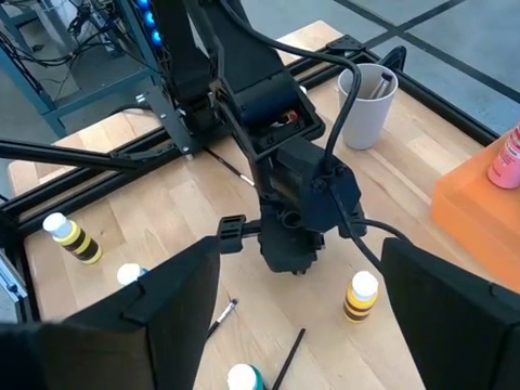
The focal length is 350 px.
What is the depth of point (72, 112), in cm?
192.1
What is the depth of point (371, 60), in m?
0.713
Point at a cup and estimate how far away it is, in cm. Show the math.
Location: (363, 128)
Edge pixels: (359, 149), (380, 65)
Size in the image = sqrt((380 - 359)^2 + (149 - 65)^2) = 87 px
Actual size ≈ 13.5 cm
Distance = focal length * actual size / size in the image = 350 * 13.5 / 87 = 54.3 cm
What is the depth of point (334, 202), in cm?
30.6
